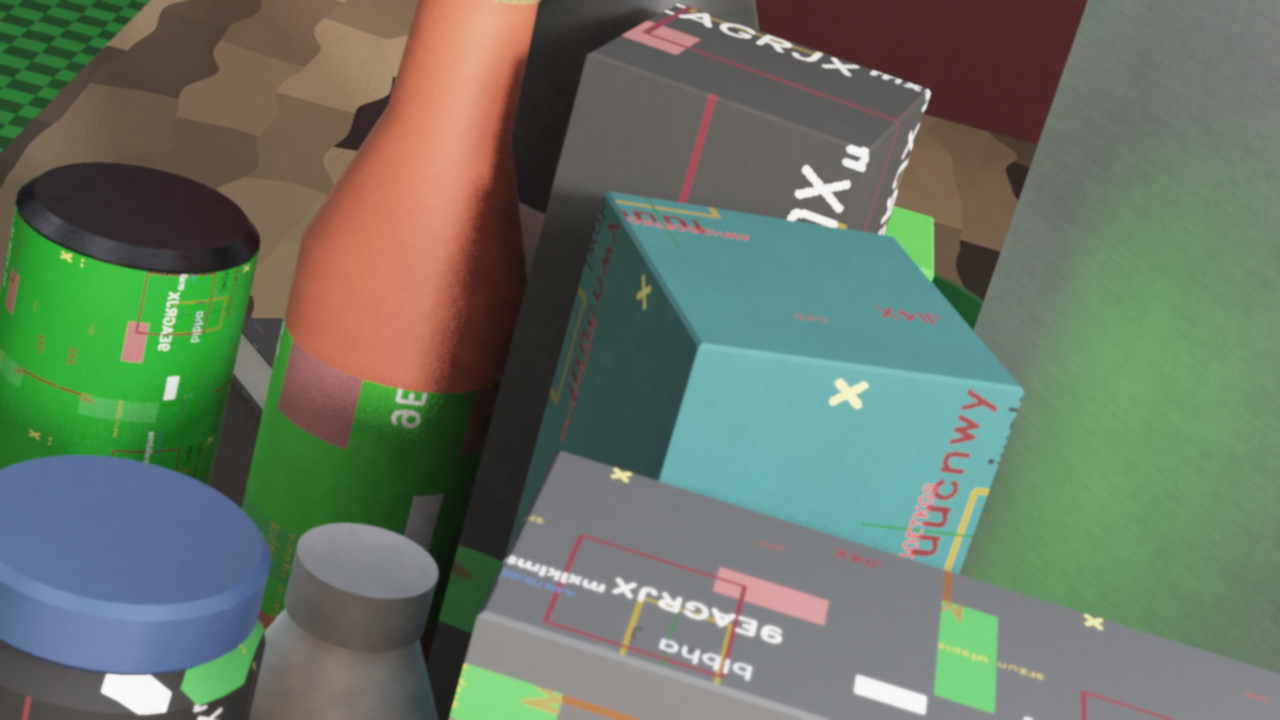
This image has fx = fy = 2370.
| lens-to-point at column 589, row 510 distance | 0.39 m. |
| estimated depth of the can at column 121, row 316 | 0.62 m. |
| deeper of the point at column 690, row 579 and the point at column 250, row 406 | The point at column 250, row 406. |
| the point at column 551, row 626 z-depth | 0.36 m. |
| real distance the can at column 121, row 316 to the point at column 690, row 579 | 0.28 m. |
| the point at column 380, row 445 depth value | 0.60 m. |
